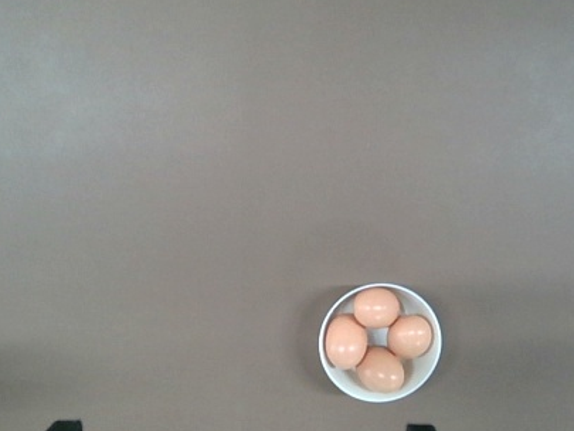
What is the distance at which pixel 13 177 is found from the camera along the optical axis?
556 mm

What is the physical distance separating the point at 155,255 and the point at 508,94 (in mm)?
393

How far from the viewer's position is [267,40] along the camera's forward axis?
0.55 m

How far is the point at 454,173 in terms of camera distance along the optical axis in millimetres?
558

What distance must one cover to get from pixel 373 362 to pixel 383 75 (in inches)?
11.07

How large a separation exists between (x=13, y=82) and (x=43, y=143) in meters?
0.07

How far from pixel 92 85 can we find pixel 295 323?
316 millimetres

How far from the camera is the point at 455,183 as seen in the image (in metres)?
0.56

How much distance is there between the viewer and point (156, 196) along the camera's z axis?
21.99 inches

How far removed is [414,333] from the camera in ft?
1.72

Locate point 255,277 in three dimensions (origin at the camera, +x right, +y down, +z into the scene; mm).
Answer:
(-32, 64, 566)

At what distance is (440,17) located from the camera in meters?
0.55

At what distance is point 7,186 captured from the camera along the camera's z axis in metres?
0.56

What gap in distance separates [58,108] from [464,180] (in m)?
0.41

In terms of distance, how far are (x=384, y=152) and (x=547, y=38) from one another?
0.20m

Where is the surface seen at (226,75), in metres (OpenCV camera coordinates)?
(-0.060, -0.138, 0.549)

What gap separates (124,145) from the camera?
55.4 cm

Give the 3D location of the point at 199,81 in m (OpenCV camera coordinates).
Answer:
(-0.087, -0.133, 0.549)
